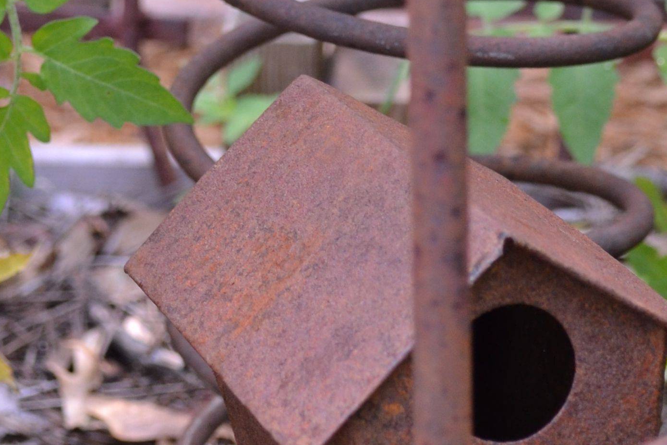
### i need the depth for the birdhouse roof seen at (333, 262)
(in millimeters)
860 mm

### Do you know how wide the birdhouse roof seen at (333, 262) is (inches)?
6.5 in

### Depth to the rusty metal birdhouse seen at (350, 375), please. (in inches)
32.7 in

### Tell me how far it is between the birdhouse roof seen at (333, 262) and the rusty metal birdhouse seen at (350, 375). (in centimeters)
4.5 cm

